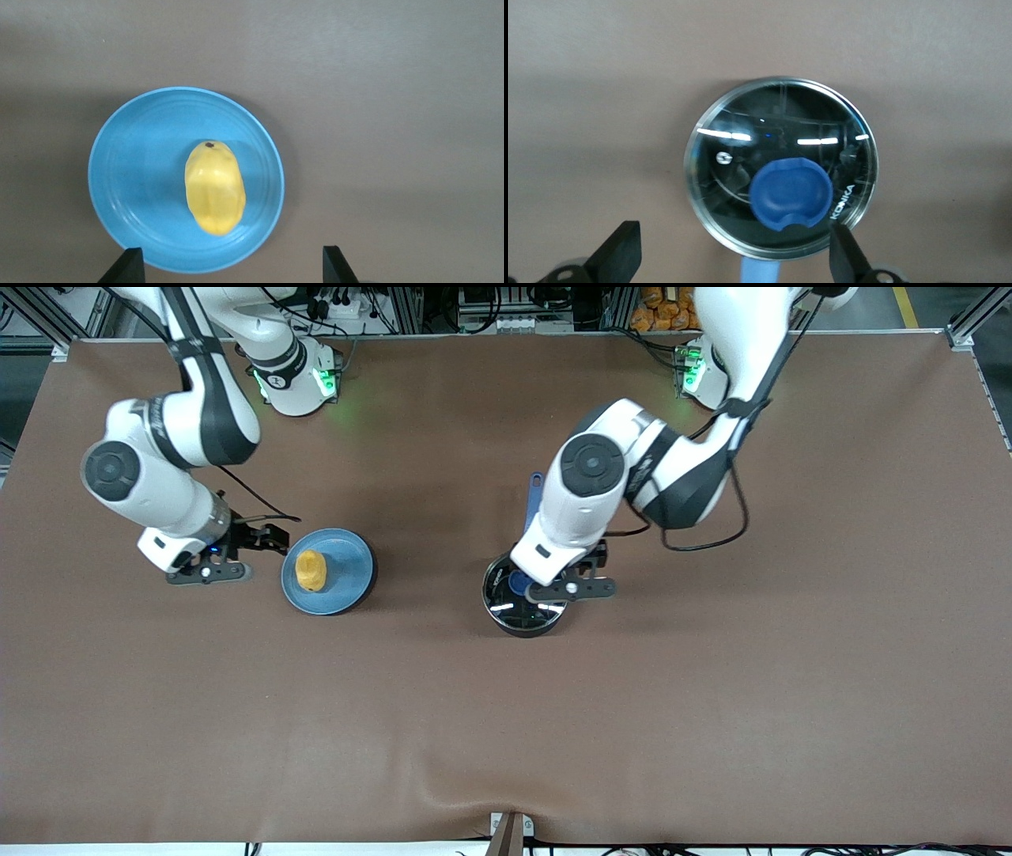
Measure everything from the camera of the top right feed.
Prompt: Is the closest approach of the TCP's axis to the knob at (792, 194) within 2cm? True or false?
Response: false

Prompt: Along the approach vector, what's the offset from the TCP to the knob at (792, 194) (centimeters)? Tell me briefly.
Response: About 7.7cm.

